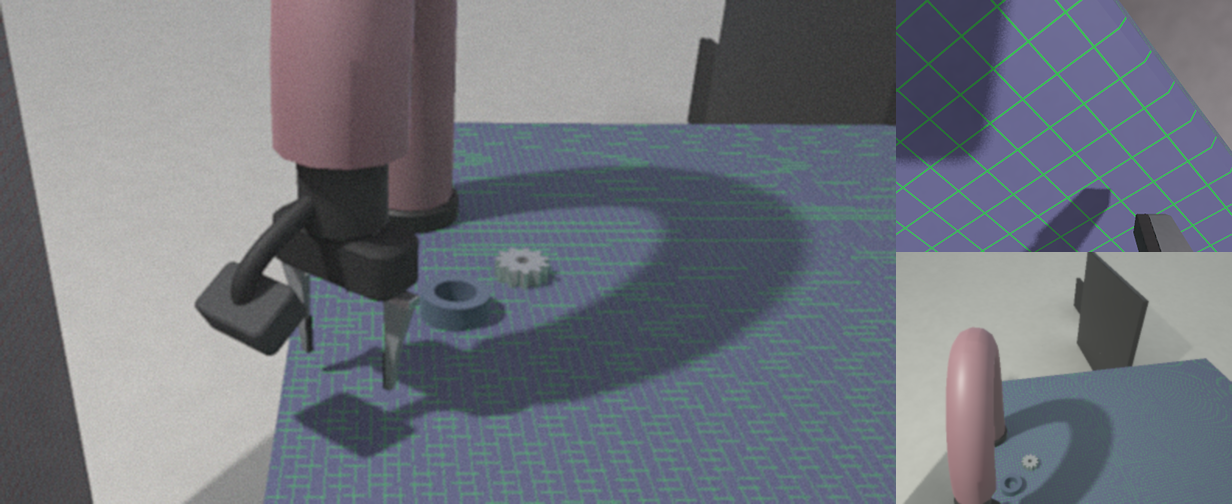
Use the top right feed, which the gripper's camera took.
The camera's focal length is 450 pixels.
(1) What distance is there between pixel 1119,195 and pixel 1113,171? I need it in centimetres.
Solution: The distance separating pixel 1119,195 and pixel 1113,171 is roughly 0.7 centimetres.
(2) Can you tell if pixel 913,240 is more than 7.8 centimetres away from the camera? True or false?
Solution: true
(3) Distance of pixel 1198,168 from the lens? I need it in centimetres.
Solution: Looking through the camera, pixel 1198,168 is about 10.0 centimetres away.
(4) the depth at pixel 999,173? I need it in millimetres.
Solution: In this image, the depth of pixel 999,173 is roughly 97 millimetres.
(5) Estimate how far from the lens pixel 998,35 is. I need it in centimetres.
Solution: From where the picture was taken, pixel 998,35 is about 8.0 centimetres away.
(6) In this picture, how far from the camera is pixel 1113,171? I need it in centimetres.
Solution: From where the picture was taken, pixel 1113,171 is about 9.9 centimetres away.
